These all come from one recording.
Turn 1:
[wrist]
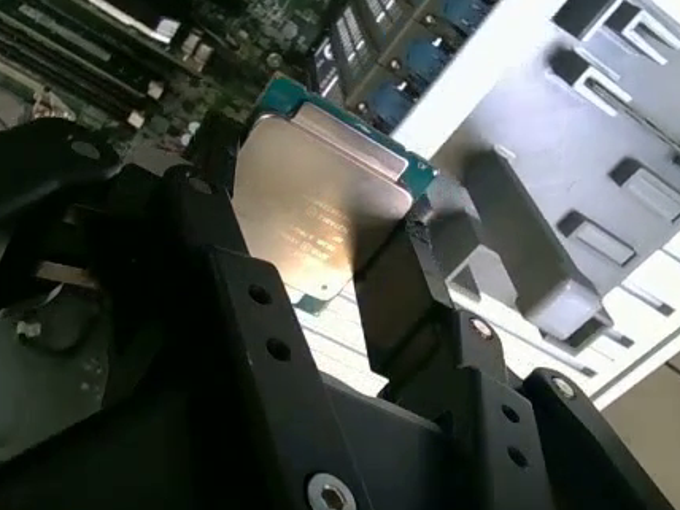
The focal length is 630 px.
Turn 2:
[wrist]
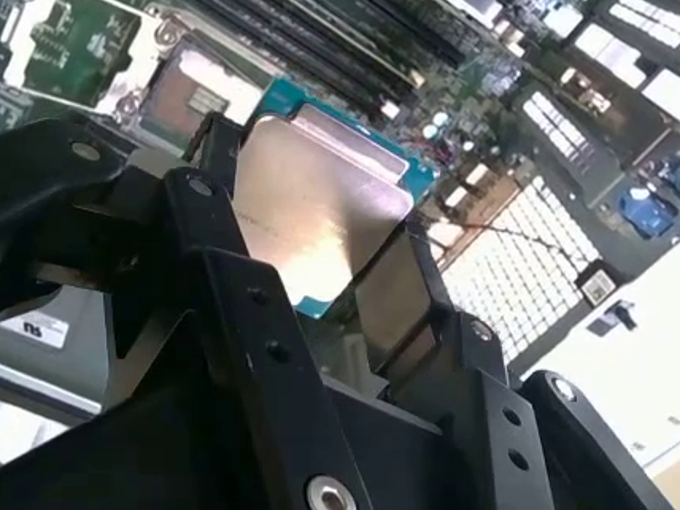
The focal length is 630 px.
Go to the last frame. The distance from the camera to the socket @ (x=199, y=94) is 335 millimeters.
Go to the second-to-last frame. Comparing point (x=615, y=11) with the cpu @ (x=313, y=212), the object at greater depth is point (x=615, y=11).
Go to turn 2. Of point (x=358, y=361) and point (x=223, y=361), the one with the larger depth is point (x=358, y=361).
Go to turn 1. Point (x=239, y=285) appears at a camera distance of 86 millimeters.
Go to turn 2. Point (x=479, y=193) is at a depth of 370 millimeters.
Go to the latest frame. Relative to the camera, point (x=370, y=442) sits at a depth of 84 millimeters.
